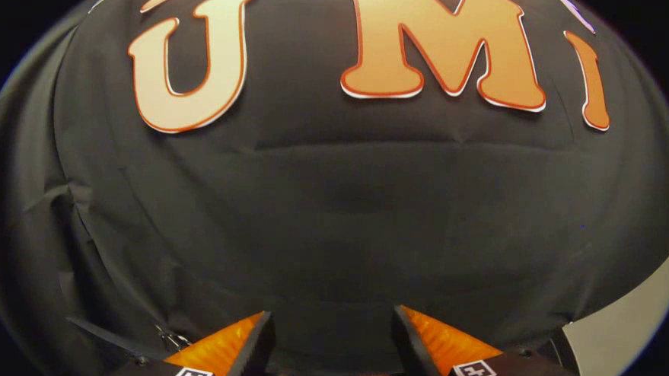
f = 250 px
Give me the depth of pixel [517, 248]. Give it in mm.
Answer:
429 millimeters
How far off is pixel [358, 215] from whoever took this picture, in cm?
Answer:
43.2 centimeters
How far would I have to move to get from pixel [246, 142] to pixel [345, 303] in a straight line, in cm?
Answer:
44.7 centimeters
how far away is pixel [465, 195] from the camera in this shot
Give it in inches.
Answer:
15.7 inches
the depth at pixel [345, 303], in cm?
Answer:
51.8 centimeters
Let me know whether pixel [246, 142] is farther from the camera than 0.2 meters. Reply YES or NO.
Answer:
YES
